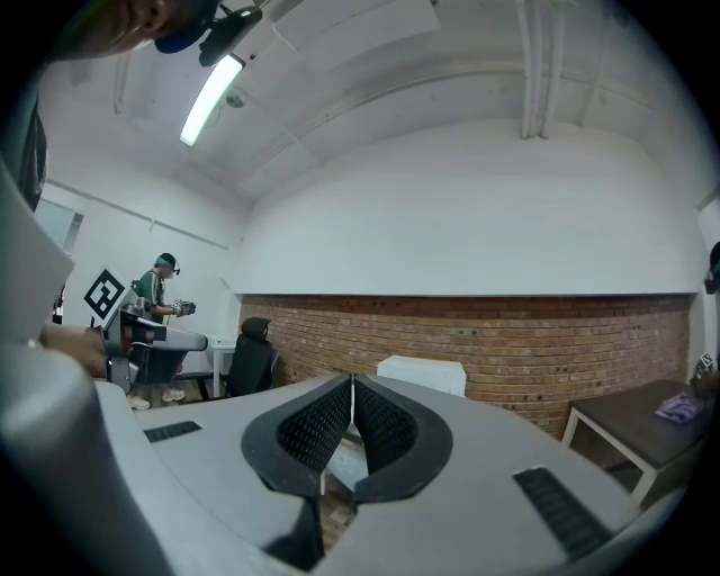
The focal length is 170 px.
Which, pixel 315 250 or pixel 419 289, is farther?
pixel 315 250

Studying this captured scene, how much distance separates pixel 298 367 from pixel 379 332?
3.202ft

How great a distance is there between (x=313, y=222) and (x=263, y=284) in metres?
0.967

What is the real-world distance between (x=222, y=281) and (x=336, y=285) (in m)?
2.141

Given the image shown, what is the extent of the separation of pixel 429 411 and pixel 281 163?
2.730 m

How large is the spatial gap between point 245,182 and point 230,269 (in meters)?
1.430

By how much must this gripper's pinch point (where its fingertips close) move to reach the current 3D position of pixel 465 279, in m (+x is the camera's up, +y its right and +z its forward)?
(0.106, 0.678, 0.858)

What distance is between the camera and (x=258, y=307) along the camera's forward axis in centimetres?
217.4

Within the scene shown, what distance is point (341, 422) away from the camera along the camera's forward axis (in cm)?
9.1

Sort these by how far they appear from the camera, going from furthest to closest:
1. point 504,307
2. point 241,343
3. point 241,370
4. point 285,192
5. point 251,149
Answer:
1. point 285,192
2. point 251,149
3. point 241,343
4. point 241,370
5. point 504,307

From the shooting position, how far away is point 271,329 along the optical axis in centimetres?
194.1

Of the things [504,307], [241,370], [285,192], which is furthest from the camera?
[285,192]

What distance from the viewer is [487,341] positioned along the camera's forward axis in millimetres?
939

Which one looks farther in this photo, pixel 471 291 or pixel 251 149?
pixel 251 149

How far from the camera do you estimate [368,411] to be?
0.298ft

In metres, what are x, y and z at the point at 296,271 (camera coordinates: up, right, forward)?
(0.167, -0.632, 1.686)

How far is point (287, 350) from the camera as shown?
68.91 inches

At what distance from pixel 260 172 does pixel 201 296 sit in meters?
2.014

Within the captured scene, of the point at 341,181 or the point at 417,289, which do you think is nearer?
the point at 417,289

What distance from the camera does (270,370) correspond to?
153.4 cm

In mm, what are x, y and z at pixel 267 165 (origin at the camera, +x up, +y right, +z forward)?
(1702, -1264, 1909)

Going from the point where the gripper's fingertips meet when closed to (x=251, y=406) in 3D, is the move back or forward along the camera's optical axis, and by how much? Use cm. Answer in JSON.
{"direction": "back", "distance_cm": 4.4}

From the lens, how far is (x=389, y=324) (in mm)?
1287

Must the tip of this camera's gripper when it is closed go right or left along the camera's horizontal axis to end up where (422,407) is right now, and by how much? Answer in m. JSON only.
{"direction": "right", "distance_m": 0.039}

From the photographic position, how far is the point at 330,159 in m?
1.832

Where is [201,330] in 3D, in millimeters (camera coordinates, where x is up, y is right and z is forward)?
(-622, -2296, 1949)

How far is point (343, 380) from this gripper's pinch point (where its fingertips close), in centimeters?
1.0
